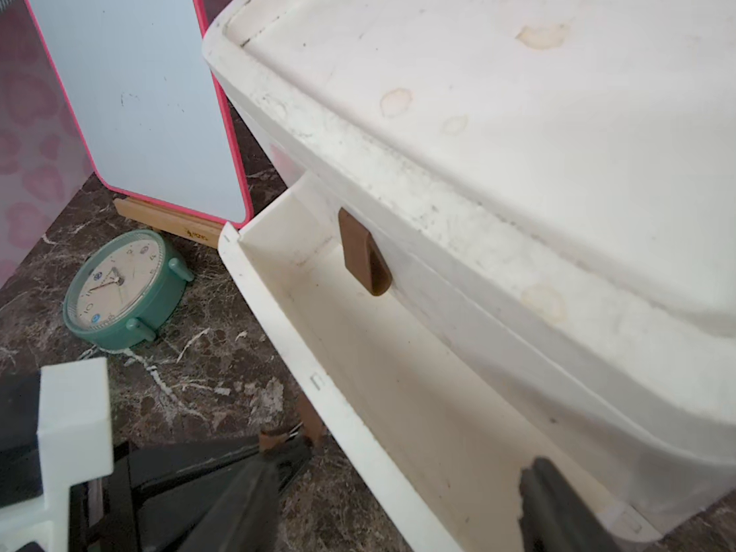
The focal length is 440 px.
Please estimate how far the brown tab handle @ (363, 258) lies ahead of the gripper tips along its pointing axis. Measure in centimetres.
9.5 cm

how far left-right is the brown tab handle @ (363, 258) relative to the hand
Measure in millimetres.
13 mm to the left

